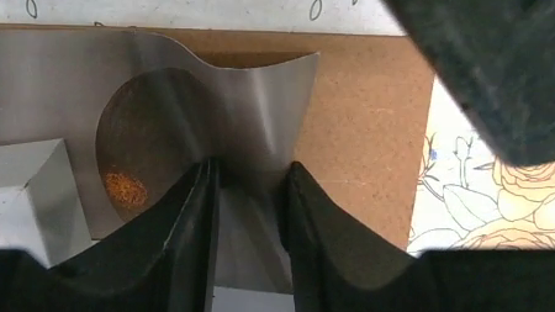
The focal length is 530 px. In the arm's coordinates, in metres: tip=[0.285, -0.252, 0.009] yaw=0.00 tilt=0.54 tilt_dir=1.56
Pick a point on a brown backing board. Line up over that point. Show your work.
Brown backing board: pixel (360, 141)
Going straight down, the gripper lands at: (248, 166)
Offset right in the image ≈ 0.031 m
Offset up in the image ≈ 0.007 m
Image right, in the arm's axes = (cos(yaw), sin(yaw)) = (cos(0.00), sin(0.00)) = (1.000, 0.000)
Image up, in the arm's axes = (-sin(yaw), cos(yaw)) = (0.000, 1.000)
Move = offset right · image right + offset up · image up = 0.031 · (1.000, 0.000) + 0.007 · (0.000, 1.000) = (0.031, 0.007) m
Target = tip + move = (0.285, -0.252) + (0.031, 0.007) = (0.316, -0.245) m
Distance to move = √(0.031² + 0.007²) = 0.032 m
Lined up to begin with (within 0.02 m)? 0.032 ≥ 0.02, so no
